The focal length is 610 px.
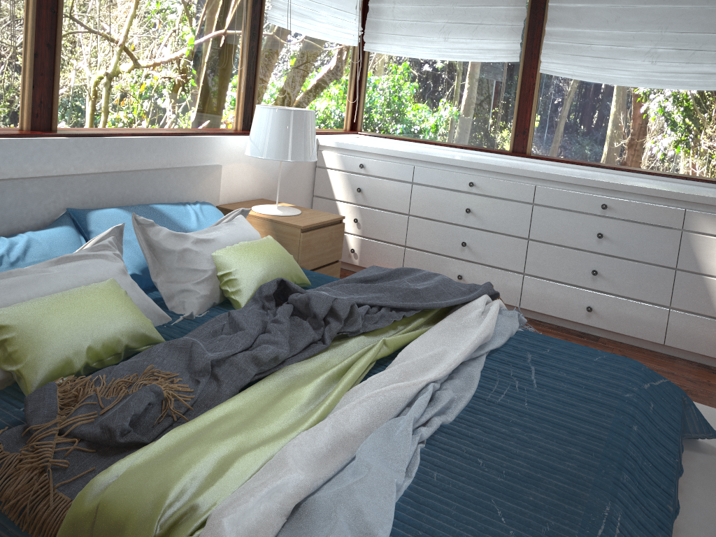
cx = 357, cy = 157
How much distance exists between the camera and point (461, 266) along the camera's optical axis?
380cm

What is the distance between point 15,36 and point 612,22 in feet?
11.0

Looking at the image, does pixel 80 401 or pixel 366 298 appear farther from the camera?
pixel 366 298

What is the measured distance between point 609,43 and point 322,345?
2922 mm

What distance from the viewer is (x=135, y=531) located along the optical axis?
45.8 inches

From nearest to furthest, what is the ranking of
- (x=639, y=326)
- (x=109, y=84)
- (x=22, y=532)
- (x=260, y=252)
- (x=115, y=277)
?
(x=22, y=532) → (x=115, y=277) → (x=260, y=252) → (x=109, y=84) → (x=639, y=326)

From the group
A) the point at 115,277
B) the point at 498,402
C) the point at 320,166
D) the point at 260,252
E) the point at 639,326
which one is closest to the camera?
the point at 498,402

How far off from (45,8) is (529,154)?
3.09 meters

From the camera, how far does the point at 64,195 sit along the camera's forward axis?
259 cm

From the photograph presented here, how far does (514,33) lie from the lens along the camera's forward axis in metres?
4.19

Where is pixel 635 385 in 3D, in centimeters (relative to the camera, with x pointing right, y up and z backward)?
(98, -80, -215)

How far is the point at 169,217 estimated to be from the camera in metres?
2.88

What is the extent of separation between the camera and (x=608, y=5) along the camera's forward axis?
12.8 ft

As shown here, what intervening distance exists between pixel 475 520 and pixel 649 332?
234 cm

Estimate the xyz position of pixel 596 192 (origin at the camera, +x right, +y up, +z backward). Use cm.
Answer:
(134, -19, -341)

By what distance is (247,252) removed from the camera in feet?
8.52

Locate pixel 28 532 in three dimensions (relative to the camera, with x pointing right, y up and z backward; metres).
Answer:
(-0.70, -0.80, -1.29)

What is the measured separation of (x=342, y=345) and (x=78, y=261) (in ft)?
3.21

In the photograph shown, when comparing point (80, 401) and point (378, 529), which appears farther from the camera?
point (80, 401)

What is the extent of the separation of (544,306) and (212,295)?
2032 millimetres

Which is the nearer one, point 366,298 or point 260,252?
point 366,298

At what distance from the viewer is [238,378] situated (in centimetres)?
174

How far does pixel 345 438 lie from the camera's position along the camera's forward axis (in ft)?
5.10
